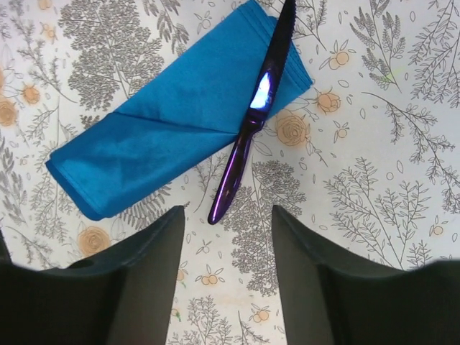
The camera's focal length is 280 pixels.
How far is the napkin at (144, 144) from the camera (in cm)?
25.7
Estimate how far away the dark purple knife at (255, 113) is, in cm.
25.2
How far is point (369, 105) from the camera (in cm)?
24.1
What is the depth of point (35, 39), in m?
0.292
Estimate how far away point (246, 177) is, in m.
0.267
